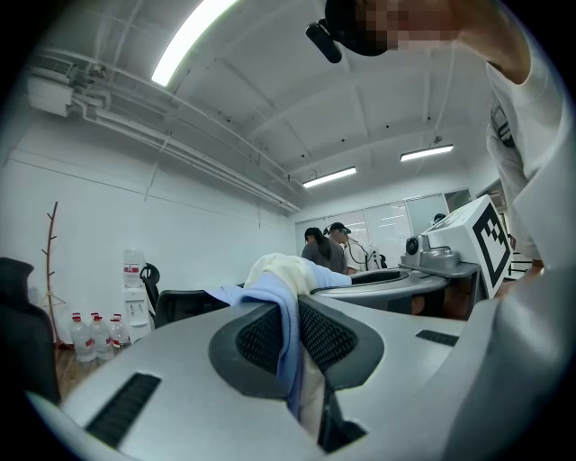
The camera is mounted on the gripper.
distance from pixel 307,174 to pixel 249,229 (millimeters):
2232
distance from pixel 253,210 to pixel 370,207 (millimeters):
3000
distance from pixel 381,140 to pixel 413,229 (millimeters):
2136
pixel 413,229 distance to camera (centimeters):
253.6
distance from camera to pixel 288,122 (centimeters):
224.1
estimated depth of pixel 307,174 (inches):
146.6
